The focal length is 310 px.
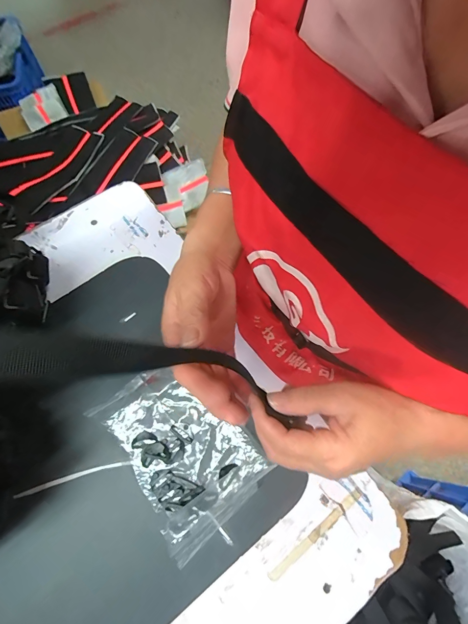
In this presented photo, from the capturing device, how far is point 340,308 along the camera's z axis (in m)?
0.214

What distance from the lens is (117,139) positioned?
0.922m

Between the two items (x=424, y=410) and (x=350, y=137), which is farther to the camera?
(x=424, y=410)

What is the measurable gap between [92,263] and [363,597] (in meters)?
0.505

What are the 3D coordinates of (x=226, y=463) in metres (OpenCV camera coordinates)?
(-0.009, 0.176, 0.362)

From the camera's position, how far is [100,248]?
44.6cm

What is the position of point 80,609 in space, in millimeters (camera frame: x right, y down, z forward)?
(-161, 310, 326)

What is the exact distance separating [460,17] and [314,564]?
44.3 cm

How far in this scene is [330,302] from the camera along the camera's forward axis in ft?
0.723

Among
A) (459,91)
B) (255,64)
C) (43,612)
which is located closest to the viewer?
(459,91)

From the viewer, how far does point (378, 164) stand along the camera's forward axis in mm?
159

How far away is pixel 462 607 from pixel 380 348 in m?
0.568

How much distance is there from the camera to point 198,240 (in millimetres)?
287

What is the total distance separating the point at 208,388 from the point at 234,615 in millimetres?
272

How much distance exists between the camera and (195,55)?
1.564 metres

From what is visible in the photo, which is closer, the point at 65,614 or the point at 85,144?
the point at 65,614

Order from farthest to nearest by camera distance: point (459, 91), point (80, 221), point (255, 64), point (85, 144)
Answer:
point (85, 144) → point (80, 221) → point (255, 64) → point (459, 91)

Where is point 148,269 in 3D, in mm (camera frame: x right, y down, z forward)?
(-121, -60, 443)

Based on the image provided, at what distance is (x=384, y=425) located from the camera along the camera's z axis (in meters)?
0.218

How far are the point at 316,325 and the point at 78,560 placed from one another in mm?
365

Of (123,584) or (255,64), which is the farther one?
(123,584)

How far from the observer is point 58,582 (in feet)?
1.094

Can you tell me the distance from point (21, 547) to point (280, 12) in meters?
0.521
